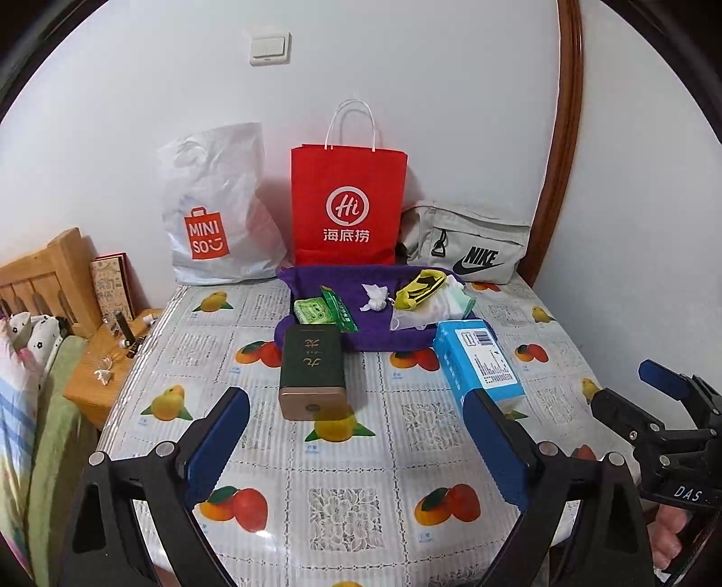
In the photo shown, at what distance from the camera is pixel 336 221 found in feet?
1.81

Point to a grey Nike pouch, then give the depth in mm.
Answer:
(469, 244), 586 mm

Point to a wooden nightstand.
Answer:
(104, 361)

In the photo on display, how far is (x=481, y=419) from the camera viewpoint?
0.310ft

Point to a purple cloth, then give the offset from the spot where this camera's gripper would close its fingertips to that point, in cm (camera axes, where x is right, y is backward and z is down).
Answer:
(315, 278), offset (-8.3, -43.2, -10.7)

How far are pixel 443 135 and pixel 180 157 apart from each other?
1.911 feet

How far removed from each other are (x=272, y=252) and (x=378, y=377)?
338 mm

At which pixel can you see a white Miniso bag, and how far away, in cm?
[211,211], 41.9 cm

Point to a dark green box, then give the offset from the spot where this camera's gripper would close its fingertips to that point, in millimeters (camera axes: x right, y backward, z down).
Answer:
(312,370), offset (-53, -198, 33)

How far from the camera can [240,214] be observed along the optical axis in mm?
438

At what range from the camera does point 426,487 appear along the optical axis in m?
0.28

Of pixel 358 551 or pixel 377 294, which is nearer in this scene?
pixel 358 551

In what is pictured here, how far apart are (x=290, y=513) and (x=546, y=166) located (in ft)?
3.28

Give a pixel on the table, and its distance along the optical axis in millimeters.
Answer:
(342, 451), 309 millimeters

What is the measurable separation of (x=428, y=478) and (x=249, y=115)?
75.0 centimetres

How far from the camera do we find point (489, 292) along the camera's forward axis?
0.63 m

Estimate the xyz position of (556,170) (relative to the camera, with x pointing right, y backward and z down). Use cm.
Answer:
(58.9, -57.7, -42.4)

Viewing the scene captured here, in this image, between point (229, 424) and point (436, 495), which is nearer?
point (229, 424)

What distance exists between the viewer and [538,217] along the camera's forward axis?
69.9 centimetres

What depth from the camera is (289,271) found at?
540 mm

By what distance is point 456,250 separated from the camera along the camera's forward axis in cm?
59.4

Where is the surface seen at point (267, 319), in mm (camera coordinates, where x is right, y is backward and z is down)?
(-159, -482, 10)

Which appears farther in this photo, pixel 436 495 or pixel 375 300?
pixel 375 300
